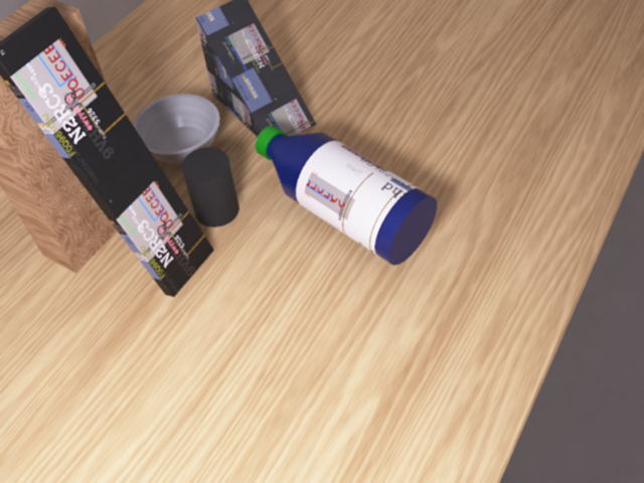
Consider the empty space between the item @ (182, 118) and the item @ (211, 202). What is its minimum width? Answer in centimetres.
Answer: 3 centimetres.
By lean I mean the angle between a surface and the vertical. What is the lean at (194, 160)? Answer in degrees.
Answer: 90°.
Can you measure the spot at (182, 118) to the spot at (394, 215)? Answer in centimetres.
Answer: 28 centimetres.
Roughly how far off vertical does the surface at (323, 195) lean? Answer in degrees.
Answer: 30°.
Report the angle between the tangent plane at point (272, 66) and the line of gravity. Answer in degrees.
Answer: 49°.
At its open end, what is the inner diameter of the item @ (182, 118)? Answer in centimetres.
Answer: 8 centimetres.
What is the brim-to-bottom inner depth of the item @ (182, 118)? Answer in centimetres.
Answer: 3 centimetres.
